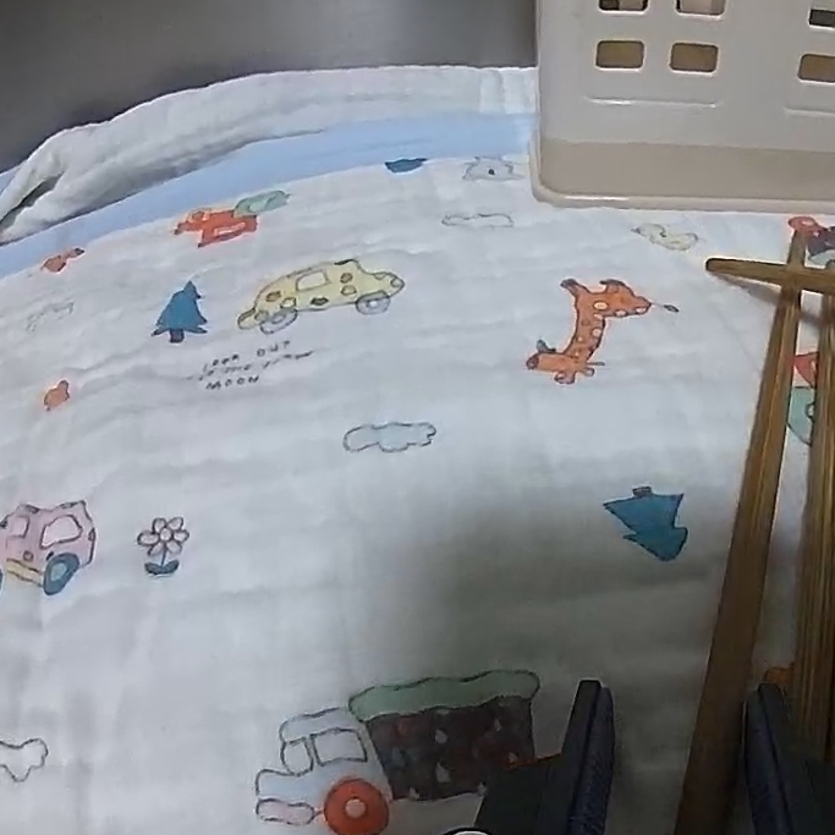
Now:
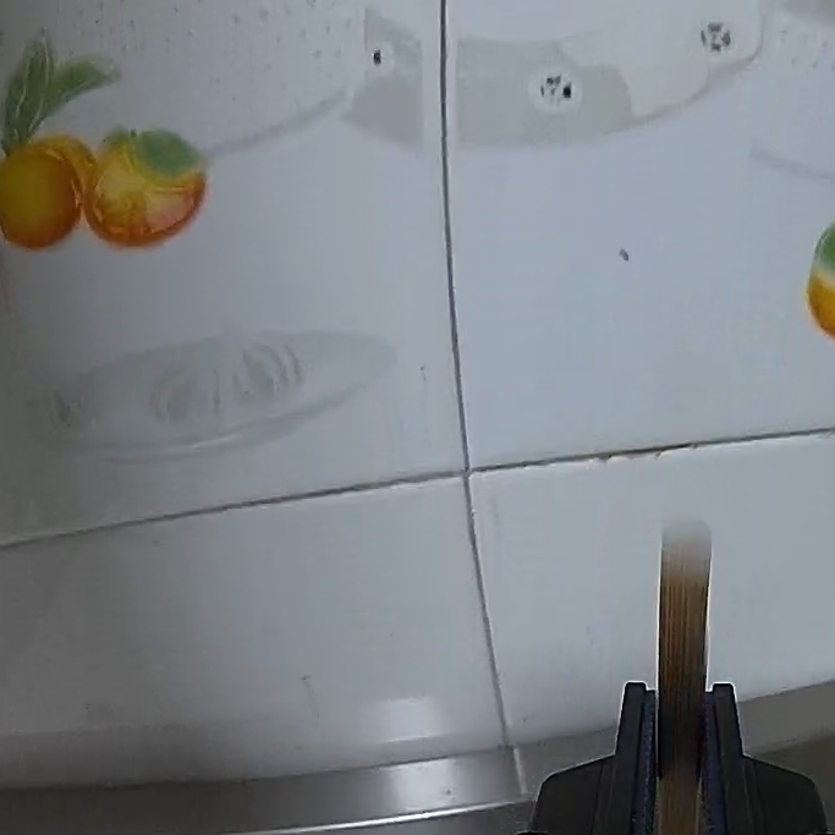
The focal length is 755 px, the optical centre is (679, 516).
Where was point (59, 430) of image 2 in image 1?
out of view
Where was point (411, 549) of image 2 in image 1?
out of view
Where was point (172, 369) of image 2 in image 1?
out of view
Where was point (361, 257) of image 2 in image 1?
out of view
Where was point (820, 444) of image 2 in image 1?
out of view
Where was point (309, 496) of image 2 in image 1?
out of view
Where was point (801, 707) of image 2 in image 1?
out of view
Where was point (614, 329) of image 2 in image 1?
out of view
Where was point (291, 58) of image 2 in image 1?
out of view
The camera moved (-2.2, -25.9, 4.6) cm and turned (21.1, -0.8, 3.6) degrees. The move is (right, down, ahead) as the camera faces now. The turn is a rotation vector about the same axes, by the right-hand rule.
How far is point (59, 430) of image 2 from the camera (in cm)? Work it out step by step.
Match in image 1: out of view, so can't triangulate
Depth ≈ 15.5 cm
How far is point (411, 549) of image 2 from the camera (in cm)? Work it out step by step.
Match in image 1: out of view, so can't triangulate
Depth ≈ 21.1 cm
